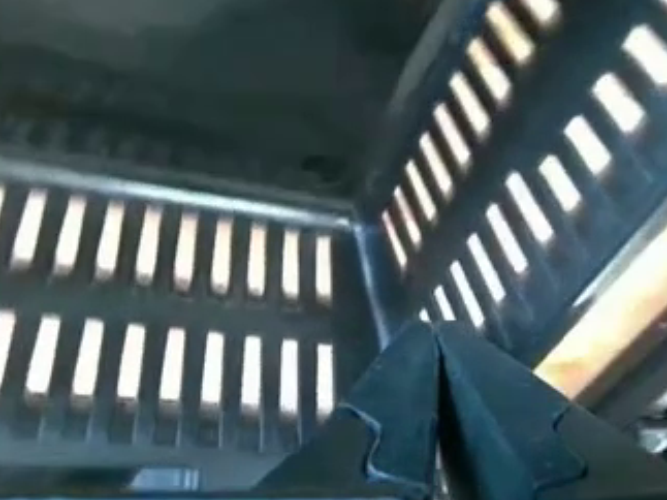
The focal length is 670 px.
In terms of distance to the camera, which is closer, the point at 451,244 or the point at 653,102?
the point at 653,102

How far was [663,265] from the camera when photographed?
0.564ft

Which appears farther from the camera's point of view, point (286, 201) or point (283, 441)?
point (286, 201)

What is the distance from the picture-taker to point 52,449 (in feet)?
0.41

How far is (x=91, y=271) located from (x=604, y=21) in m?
0.11

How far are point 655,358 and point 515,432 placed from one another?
0.500 feet

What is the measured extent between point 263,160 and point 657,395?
139 millimetres

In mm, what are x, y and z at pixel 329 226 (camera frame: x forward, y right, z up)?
(157, -1, 6)

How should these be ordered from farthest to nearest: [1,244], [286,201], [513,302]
[286,201]
[1,244]
[513,302]

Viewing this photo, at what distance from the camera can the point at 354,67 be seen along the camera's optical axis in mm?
136

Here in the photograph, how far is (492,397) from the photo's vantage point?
0.07 meters

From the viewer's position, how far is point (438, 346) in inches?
3.63

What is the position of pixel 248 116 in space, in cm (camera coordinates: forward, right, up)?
(14.4, -1.8, 2.9)

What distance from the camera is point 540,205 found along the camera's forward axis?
0.11 m

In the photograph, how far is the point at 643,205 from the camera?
9.2 cm

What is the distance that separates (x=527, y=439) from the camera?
66mm

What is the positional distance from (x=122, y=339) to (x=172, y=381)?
1.3 centimetres

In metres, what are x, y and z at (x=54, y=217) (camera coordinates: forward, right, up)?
(0.141, -0.057, 0.007)

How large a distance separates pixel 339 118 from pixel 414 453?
94 millimetres

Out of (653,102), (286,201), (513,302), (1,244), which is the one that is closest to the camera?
(653,102)

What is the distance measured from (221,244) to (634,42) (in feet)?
0.31

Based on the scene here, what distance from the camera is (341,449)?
2.53 inches

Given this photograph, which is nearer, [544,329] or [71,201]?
[544,329]
